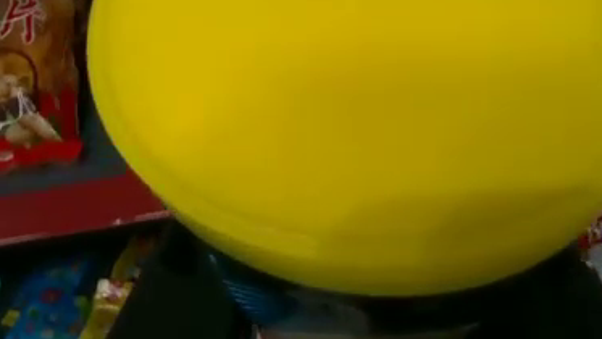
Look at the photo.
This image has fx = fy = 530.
* **closest between the point at (55, 326) and the point at (58, 197):** the point at (58, 197)
* **the point at (34, 44) depth estimate:** 0.44m
* **camera-to-point at (76, 0) distance:** 0.50m
* **measured depth of the point at (5, 99):** 0.42m
* **the point at (58, 197) → the point at (55, 326) length:** 0.54m
* **the point at (21, 129) distance to camera:** 0.42m
